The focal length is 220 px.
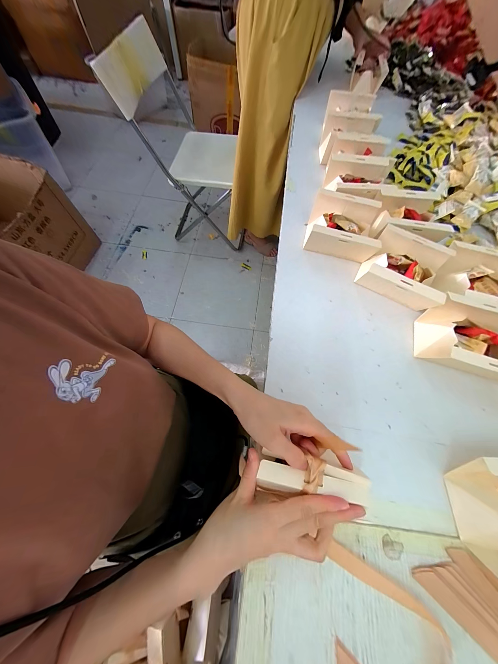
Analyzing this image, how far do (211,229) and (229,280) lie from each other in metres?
0.35

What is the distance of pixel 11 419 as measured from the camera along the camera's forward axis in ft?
0.55

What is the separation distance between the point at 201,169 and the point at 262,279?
640 millimetres

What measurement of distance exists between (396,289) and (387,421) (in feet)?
0.72

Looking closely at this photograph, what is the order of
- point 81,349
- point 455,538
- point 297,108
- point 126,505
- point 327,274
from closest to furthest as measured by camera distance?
point 81,349 → point 126,505 → point 455,538 → point 327,274 → point 297,108

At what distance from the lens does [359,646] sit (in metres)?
0.24

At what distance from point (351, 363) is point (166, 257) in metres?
1.25

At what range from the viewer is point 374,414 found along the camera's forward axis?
344 millimetres

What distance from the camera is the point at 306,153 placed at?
612 mm

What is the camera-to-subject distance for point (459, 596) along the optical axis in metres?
0.26

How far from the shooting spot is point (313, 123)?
67.3 centimetres

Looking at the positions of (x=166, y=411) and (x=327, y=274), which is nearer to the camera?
(x=166, y=411)

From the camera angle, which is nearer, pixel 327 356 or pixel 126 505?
pixel 126 505

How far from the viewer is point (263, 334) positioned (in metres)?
1.15

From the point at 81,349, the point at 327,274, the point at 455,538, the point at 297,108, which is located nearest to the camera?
the point at 81,349

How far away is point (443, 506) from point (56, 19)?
9.377ft

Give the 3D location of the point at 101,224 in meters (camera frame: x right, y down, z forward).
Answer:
(-0.902, -0.661, 1.345)

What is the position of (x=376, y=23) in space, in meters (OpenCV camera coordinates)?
(0.534, -1.291, 0.918)

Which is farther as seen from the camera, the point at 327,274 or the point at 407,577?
the point at 327,274

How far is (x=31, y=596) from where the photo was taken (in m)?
0.18

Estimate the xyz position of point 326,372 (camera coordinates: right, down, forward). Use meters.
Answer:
(0.130, 0.068, 0.368)

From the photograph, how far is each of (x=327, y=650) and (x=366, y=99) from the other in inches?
42.21

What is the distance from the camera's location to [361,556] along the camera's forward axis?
272 mm
